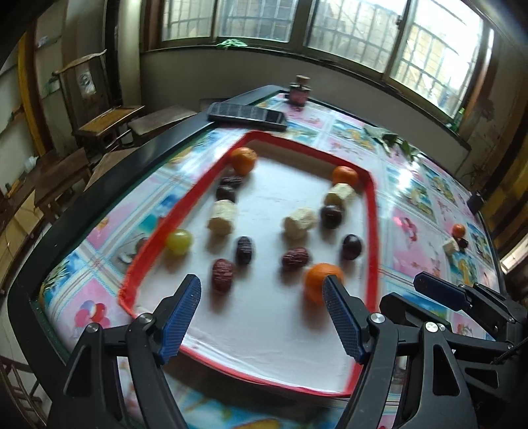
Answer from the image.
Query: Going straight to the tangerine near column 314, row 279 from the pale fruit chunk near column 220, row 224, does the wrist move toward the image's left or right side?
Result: right
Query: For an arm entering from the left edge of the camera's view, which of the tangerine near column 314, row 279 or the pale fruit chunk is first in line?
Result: the pale fruit chunk
